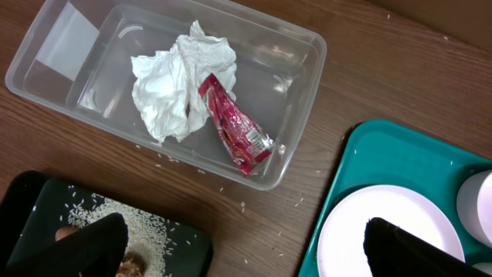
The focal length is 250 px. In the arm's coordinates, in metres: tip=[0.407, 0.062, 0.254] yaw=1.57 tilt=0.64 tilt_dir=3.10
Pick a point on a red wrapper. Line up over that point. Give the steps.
Red wrapper: pixel (247, 143)
Spot straight below the gripper: (241, 197)
Error right in the picture ~ 0.007 m
Error up in the picture ~ 0.074 m
Picture right, in the arm's axes = (cos(yaw), sin(yaw)) = (cos(1.57), sin(1.57)) = (0.001, 1.000)
Picture up, in the arm's axes = (-sin(yaw), cos(yaw)) = (-1.000, 0.001)
Move = error right * picture right + error up * picture up = 0.007 * (0.001, 1.000) + 0.074 * (-1.000, 0.001) = (-0.074, 0.007) m
Goal = tip + move = (0.407, 0.062) + (-0.074, 0.007) = (0.333, 0.069) m
Distance to move = sqrt((-0.074)**2 + 0.007**2) = 0.074 m
Lined up before the move (within 0.02 m)? 0.074 >= 0.02, so no
